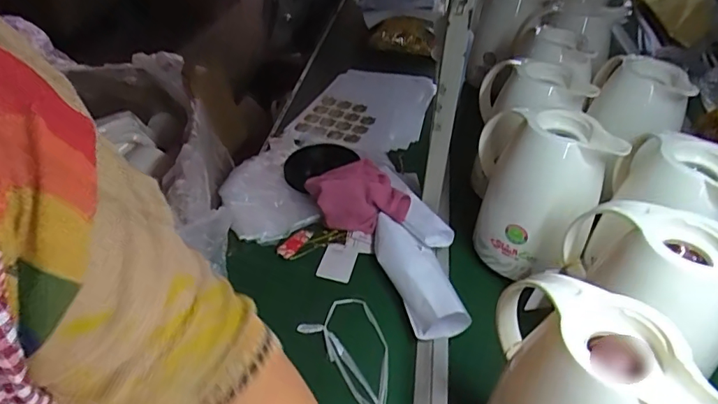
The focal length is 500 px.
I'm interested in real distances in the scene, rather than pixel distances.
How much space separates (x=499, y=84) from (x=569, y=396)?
60.2cm

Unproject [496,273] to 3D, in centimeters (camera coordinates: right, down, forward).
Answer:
(20.8, 10.8, 75.2)

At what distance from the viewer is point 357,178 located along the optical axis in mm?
826

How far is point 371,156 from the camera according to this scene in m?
0.954

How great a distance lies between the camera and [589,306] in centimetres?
42.7

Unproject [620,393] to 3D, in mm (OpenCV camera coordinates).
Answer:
(190, 139, 362)

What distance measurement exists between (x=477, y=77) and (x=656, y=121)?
17.24 inches

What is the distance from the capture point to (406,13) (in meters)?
1.399

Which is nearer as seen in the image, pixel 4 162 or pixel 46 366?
pixel 4 162

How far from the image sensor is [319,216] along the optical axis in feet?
2.679

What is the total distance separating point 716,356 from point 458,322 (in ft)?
0.898

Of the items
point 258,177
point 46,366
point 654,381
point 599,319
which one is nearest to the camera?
point 46,366

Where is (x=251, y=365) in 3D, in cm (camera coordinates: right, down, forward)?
(-6.6, 10.1, 30.7)

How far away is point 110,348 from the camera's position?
241 millimetres

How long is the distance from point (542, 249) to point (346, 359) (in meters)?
0.299

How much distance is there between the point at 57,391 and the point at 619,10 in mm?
1276

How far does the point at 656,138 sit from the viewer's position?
2.160 feet

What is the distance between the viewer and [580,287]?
0.435m

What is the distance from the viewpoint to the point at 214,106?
1143 millimetres

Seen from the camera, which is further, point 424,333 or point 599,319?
point 424,333

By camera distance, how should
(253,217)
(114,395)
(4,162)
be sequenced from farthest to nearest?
(253,217), (114,395), (4,162)

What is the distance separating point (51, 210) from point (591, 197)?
64.9 cm

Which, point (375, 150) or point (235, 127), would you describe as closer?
point (375, 150)
